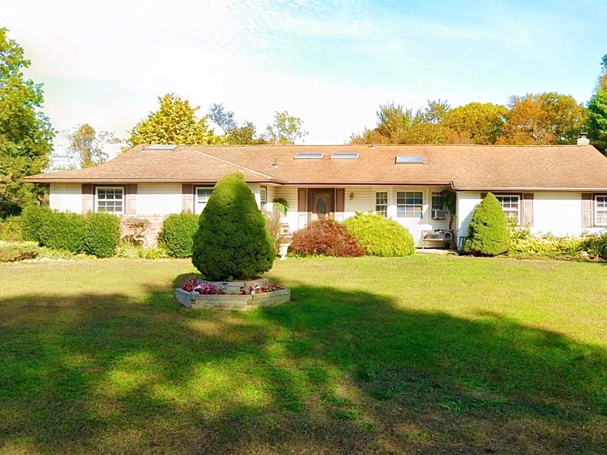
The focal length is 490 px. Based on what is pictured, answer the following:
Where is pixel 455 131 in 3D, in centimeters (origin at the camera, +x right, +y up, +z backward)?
(1281, 809, -4094)

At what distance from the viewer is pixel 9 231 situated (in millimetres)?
19025

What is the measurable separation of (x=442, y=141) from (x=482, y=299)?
2877 cm

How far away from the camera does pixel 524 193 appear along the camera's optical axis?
18.3m

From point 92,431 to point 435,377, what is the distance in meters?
3.12

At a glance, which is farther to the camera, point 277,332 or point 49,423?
point 277,332

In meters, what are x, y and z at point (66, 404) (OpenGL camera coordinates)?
(-1.97, -1.47, -4.14)

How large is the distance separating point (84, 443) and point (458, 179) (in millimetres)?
17591

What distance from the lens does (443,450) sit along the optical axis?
3.40 meters

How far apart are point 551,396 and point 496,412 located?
26.8 inches

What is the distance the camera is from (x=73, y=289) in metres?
9.82

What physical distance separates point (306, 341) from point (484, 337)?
7.51 ft

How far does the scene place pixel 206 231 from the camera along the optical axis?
334 inches

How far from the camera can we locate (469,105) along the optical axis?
44.8m

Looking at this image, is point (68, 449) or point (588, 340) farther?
point (588, 340)

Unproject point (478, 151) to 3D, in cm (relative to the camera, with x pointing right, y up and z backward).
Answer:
(830, 358, -2301)

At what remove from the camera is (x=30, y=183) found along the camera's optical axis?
72.4 feet

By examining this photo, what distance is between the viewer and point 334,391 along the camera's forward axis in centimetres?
450

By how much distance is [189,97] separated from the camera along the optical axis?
36.3 m

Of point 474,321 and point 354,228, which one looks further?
point 354,228

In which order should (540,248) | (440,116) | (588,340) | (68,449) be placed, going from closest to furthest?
1. (68,449)
2. (588,340)
3. (540,248)
4. (440,116)

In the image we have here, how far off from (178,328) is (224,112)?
47.5 m

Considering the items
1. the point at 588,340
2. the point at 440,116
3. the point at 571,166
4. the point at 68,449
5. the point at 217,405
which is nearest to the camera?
the point at 68,449
